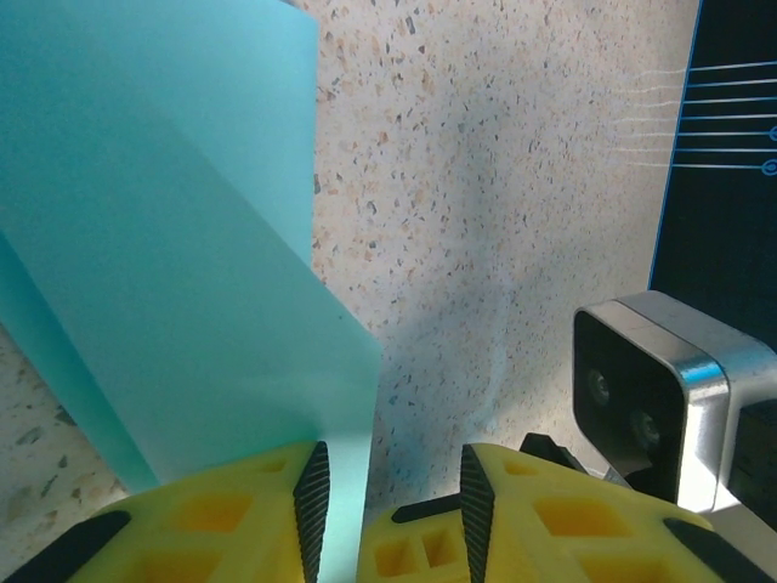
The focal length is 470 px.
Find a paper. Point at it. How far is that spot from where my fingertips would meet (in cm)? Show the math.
Where the fingertips would meet: pixel (394, 464), depth ≈ 9.3 cm
Paper: pixel (222, 355), depth ≈ 9.4 cm
Ahead = object depth - fingertip depth = 9.4 - 9.3 = 0.1 cm
Right of the fingertips ≈ -3.4 cm
Down from the fingertips ≈ -2.1 cm
Straight-line distance = √(ahead² + right² + down²) = √(0.1² + (-3.4)² + (-2.1)²) = 4.0 cm
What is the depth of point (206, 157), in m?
0.089
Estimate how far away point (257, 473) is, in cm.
7.5
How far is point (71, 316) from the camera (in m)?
0.075
